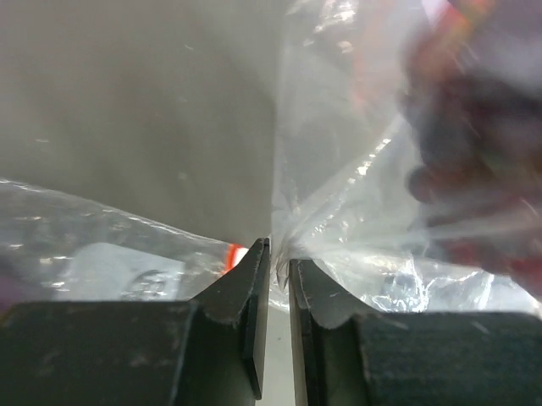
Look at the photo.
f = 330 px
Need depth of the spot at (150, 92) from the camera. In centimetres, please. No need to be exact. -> roughly 18cm
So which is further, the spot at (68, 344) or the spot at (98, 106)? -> the spot at (98, 106)
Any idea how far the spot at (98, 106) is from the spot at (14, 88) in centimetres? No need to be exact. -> roughly 3cm
